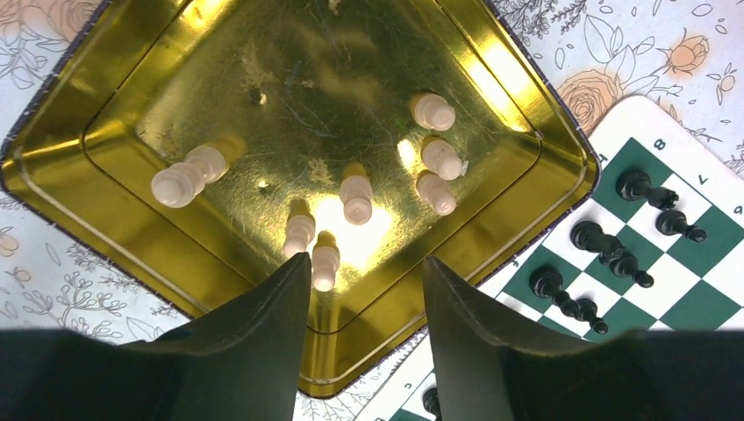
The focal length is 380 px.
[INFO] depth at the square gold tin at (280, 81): 17.5 centimetres
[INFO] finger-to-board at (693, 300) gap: 23.5 centimetres
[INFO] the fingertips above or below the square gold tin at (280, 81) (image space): Below
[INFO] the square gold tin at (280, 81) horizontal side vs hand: Left
